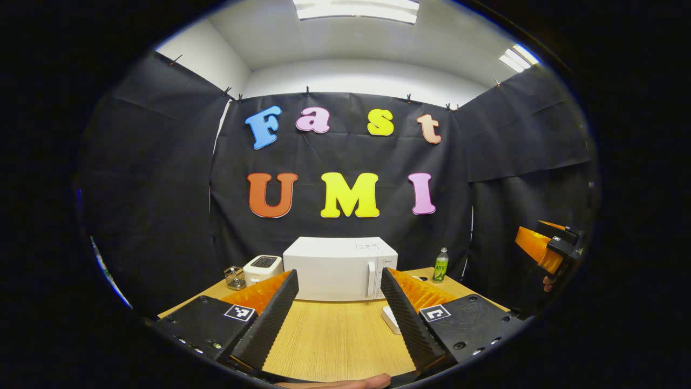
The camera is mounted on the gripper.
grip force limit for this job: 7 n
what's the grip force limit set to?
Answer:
7 n
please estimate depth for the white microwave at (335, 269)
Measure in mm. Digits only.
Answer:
518
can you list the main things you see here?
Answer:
microwave, green bottle, small white appliance, glass container, colorful letters, wooden table, gripper
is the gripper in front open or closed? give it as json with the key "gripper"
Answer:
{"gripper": "open"}
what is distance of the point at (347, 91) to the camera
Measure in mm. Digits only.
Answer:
1099
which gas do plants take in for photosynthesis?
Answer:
carbon dioxide
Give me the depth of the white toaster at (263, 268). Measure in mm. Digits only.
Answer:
534
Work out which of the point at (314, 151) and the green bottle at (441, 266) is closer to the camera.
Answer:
green bottle at (441, 266)
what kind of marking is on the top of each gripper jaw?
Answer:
each one has a square black and white marker, like a fiducial tag.
